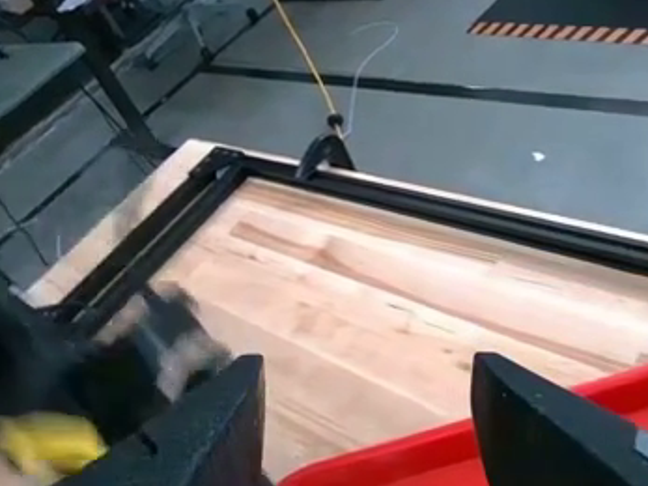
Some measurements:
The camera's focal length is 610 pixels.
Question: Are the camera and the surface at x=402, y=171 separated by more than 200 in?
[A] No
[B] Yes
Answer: A

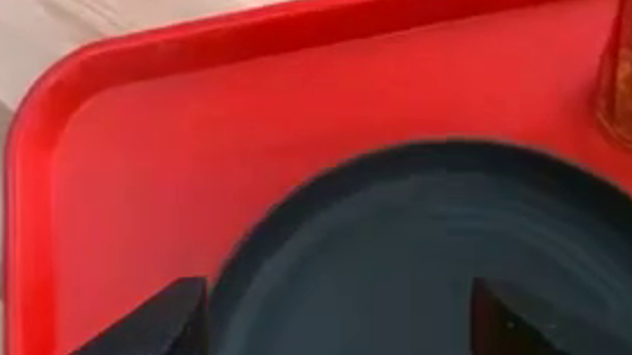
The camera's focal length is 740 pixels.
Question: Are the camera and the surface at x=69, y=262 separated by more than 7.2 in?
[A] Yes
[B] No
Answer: A

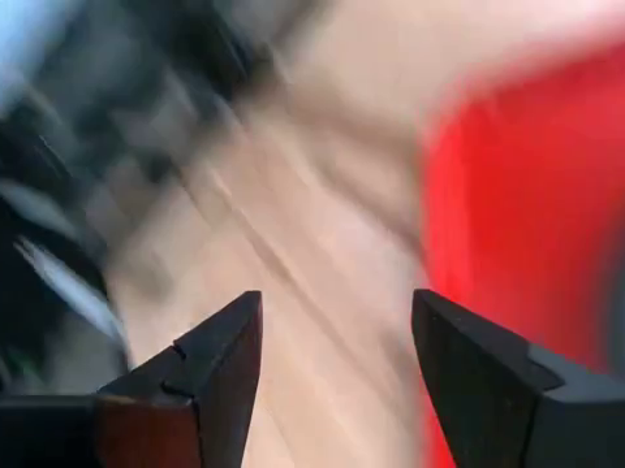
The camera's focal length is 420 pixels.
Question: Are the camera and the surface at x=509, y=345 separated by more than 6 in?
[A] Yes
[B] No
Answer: B

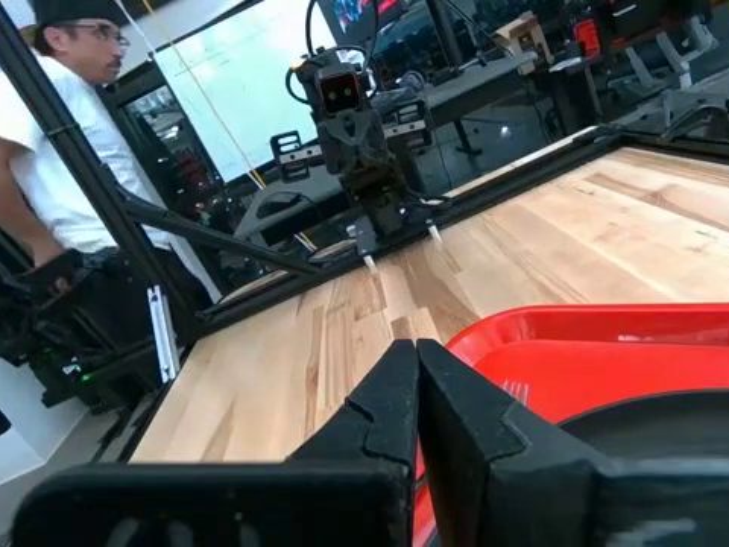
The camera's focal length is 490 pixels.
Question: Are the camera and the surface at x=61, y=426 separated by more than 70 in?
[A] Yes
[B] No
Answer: A

